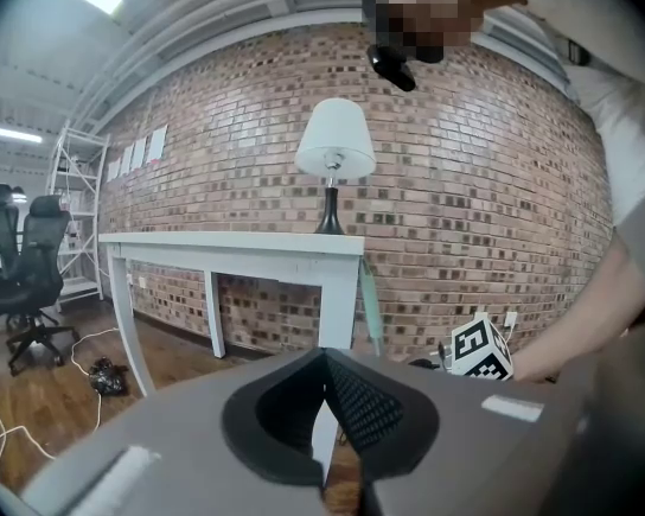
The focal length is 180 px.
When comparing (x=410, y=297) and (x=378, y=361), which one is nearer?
(x=378, y=361)

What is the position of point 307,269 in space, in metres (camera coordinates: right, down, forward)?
(-0.022, 0.017, 0.257)

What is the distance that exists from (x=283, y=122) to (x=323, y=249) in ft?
3.202

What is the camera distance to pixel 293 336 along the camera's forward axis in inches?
36.75

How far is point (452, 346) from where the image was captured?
213mm

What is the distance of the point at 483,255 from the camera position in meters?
0.755

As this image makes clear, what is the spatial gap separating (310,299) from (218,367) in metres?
0.698

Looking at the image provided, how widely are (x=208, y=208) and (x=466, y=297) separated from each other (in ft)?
5.055

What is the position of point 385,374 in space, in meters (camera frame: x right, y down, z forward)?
(0.028, 0.051, 0.068)

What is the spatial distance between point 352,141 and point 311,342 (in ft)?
3.045

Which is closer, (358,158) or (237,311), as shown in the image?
(358,158)

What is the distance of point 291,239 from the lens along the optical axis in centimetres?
23.6

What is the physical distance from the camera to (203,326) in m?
1.025

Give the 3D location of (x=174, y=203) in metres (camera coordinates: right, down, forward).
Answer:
(-1.000, -0.374, 0.982)

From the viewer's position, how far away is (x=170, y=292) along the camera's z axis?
3.445ft

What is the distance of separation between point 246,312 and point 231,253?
81.5 cm

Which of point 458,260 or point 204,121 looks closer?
point 458,260

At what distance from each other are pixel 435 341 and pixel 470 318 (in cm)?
23.1

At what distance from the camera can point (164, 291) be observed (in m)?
1.061

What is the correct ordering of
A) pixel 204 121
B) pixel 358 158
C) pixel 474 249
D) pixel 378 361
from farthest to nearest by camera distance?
1. pixel 204 121
2. pixel 474 249
3. pixel 358 158
4. pixel 378 361

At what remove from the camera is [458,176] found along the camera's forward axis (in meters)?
0.740

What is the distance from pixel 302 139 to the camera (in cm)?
40.0

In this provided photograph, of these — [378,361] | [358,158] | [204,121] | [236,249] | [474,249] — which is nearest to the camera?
[378,361]
